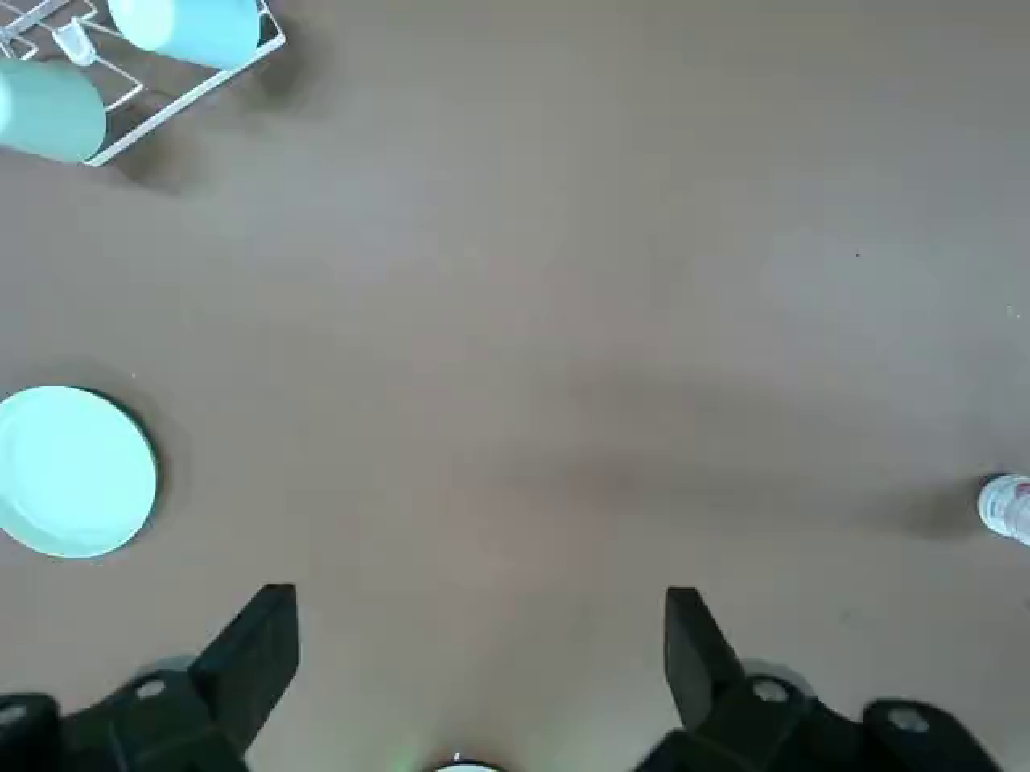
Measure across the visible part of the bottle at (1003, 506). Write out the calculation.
Real size ≈ 6.1 cm
Endpoints: (1003, 476), (1003, 534)
Size in the image = 534 − 476 = 58 px
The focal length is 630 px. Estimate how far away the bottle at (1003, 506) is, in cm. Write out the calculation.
Depth = focal length × real size / size in the image = 630 × 6.1 / 58 = 66.3 cm
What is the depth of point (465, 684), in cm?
71.1
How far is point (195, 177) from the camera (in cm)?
61.3
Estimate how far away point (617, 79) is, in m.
0.60
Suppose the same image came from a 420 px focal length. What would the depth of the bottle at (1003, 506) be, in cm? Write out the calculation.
Depth = focal length × real size / size in the image = 420 × 6.1 / 58 = 44.2 cm
